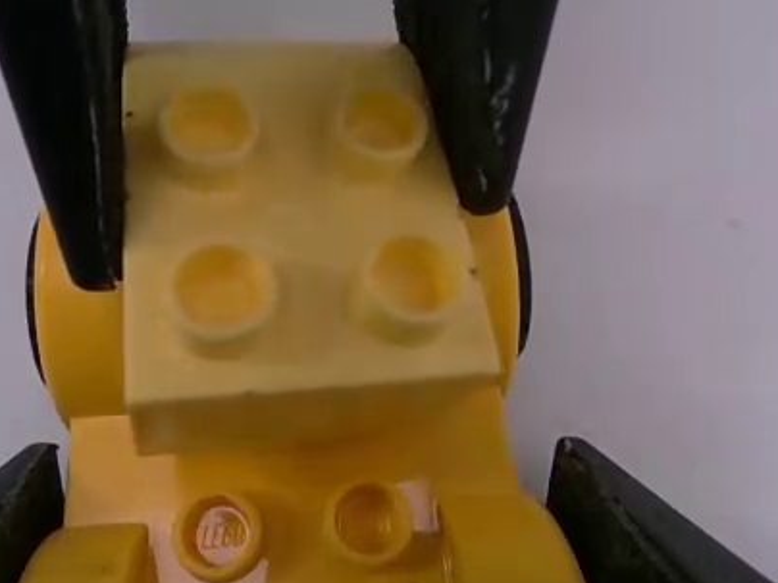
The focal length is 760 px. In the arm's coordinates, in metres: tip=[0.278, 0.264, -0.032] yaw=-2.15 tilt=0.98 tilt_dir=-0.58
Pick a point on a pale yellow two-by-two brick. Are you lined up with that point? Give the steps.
Pale yellow two-by-two brick: at (297, 202)
Spot straight below the gripper: (310, 485)
Gap right in the picture ≈ -0.001 m
Gap up in the picture ≈ 0.021 m
Picture right, in the arm's axes = (cos(yaw), sin(yaw)) = (cos(-2.15), sin(-2.15)) = (-0.547, -0.837)
Picture up, in the arm's axes = (-sin(yaw), cos(yaw)) = (0.837, -0.547)
Move = gap right × picture right + gap up × picture up = -0.001 × (-0.547, -0.837) + 0.021 × (0.837, -0.547) = (0.018, -0.011) m
Goal = tip + move = (0.278, 0.264) + (0.018, -0.011) = (0.296, 0.253) m
Length of the move = √(0.018² + (-0.011)²) = 0.021 m
Lined up (within 0.02 m)? 0.021 ≥ 0.02, so no
